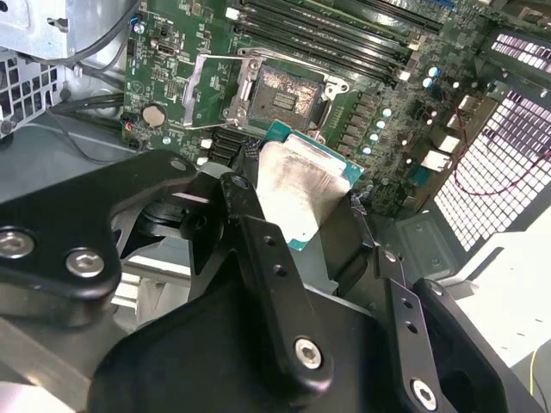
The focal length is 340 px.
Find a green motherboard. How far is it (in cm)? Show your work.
Location: (362, 75)
Opposite edges: (125, 107), (449, 107)
Apparent size = 449 - 125 = 324 px
True size ~ 30.1 cm
Depth = focal length * true size / apparent size = 340 * 30.1 / 324 = 31.6 cm
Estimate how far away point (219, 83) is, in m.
0.306
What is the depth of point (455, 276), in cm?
25.4
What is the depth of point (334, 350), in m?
0.074
